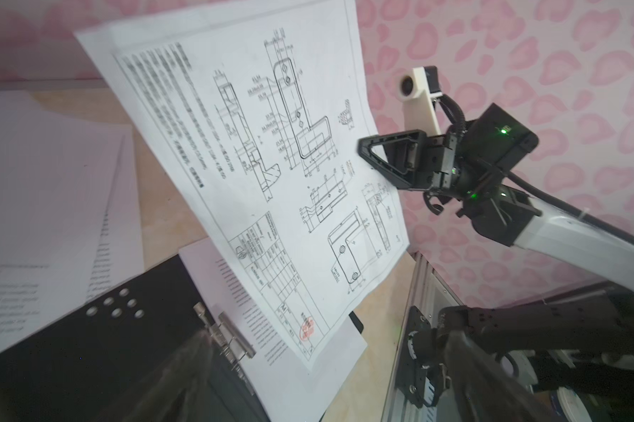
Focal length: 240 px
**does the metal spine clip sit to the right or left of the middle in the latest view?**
Left

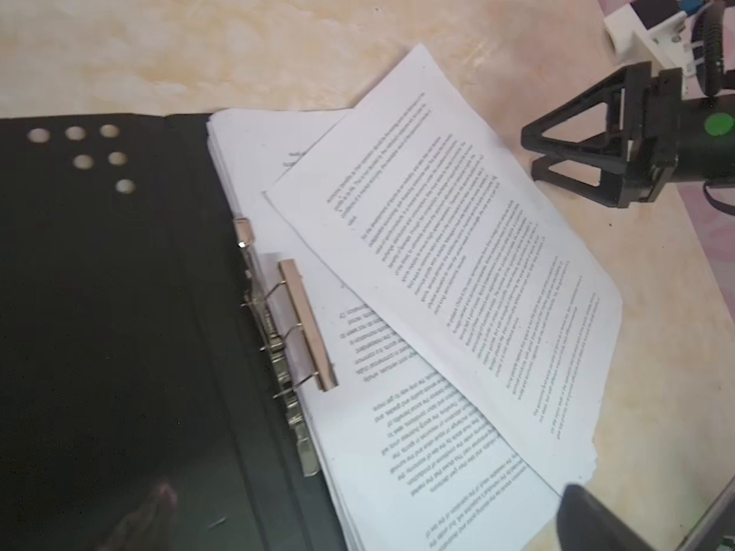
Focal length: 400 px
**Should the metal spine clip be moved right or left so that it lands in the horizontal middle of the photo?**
Right

